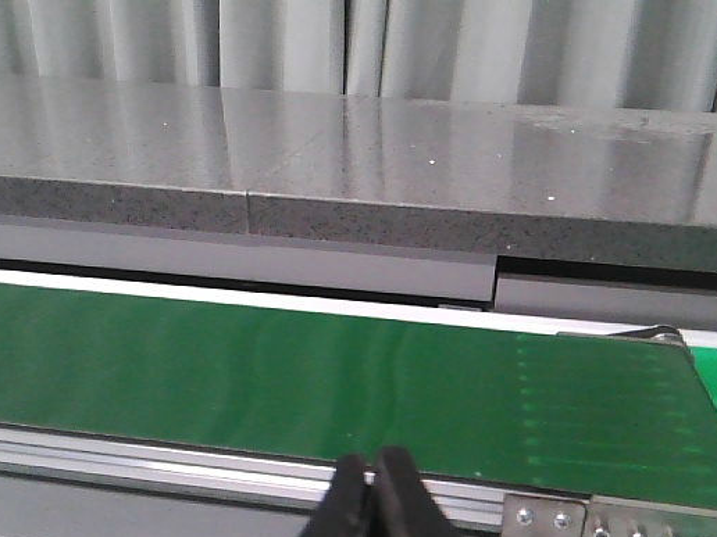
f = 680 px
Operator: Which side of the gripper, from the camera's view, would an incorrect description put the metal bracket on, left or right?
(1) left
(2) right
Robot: 1
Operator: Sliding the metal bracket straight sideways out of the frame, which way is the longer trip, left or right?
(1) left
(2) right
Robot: 1
